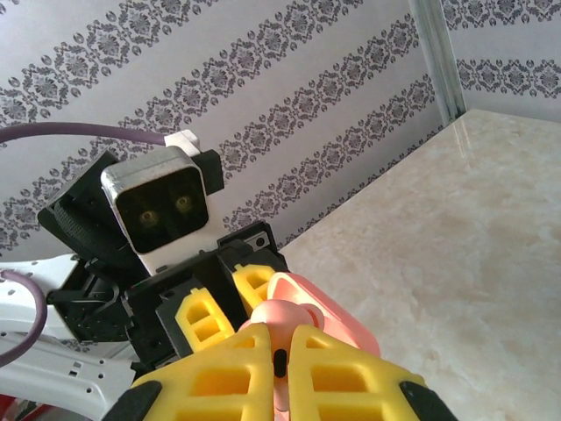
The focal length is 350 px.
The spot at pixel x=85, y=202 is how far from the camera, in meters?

Approximately 0.228 m.

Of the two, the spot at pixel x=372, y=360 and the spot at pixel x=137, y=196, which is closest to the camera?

the spot at pixel x=372, y=360

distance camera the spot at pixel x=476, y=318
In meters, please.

0.422 m from the camera.

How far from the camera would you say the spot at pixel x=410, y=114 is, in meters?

Roughly 0.787 m from the viewpoint.

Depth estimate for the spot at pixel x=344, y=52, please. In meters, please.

It's 0.678 m away.

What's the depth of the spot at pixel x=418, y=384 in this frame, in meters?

Approximately 0.062 m.

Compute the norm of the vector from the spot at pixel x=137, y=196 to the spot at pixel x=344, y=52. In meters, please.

Around 0.641 m.

